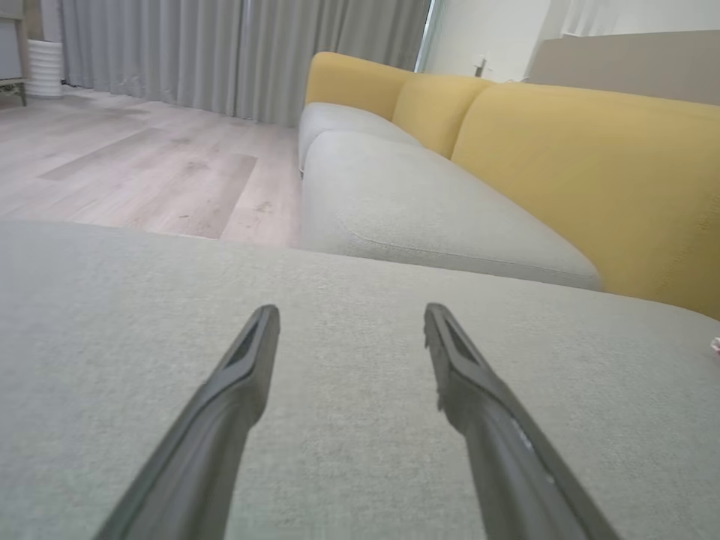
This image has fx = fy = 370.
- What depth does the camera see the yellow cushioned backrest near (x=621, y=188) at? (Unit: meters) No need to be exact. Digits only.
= 0.77
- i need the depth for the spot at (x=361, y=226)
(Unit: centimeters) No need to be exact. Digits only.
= 63
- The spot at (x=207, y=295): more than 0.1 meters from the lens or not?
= Yes.
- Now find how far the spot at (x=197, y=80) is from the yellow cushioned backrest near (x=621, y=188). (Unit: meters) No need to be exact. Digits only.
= 3.46
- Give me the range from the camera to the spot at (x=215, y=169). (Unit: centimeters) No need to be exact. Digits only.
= 184
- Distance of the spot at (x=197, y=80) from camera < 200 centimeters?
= No.
